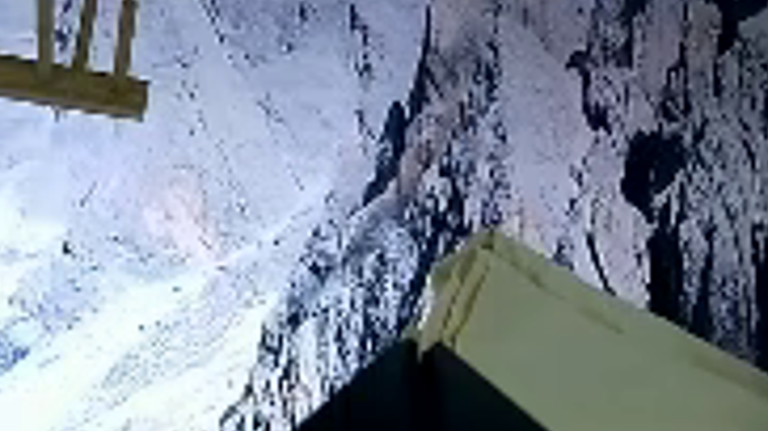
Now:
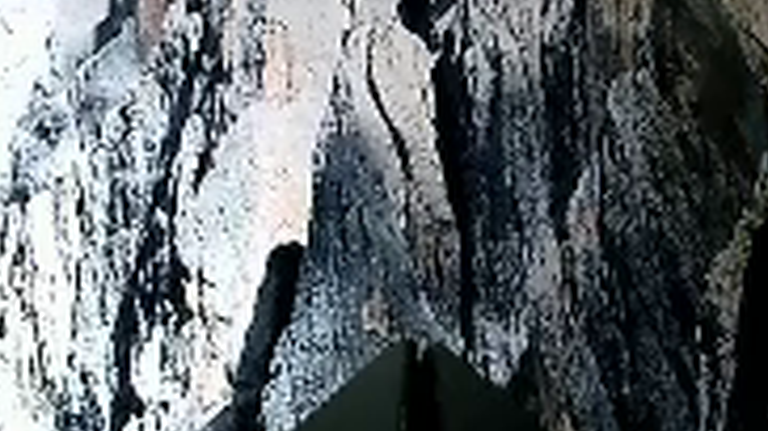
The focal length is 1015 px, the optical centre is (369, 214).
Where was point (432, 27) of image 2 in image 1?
[651, 201]
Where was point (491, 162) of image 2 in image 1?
[700, 327]
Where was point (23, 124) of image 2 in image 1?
[302, 261]
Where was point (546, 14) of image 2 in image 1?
[759, 194]
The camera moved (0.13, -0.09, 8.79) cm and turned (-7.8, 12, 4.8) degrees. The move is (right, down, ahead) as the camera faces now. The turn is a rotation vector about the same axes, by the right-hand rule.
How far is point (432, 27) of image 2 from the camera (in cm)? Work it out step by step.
Match in image 1: (651, 201)
Lens distortion: small
Without the rotation = (651, 201) rotated by (7.8, -12, -4.8) degrees = (426, 50)
Shift in y = 50 - 27 = 23 px
Pixels from centre = 50 - 214 = -164 px
Depth = (focal length * move down - pixels from centre * move ahead) / shift = (1015 * (-0.09) - (-164) * 8.79) / 23 = (-91.35 - (-1441.56)) / 23 = 1350.21 / 23 = 58.7 cm
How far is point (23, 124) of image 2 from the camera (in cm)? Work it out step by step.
Match in image 1: (302, 261)
Lens distortion: small
Without the rotation = (302, 261) rotated by (7.8, -12, -4.8) degrees = (80, 136)
Shift in x = 80 - 23 = 57 px
Pixels from centre = 80 - 369 = -289 px
Depth = (focal length * move right - pixels from centre * move ahead) / shift = (1015 * 0.13 - (-289) * 8.79) / 57 = (131.95 - (-2540.31)) / 57 = 2672.26 / 57 = 46.9 cm
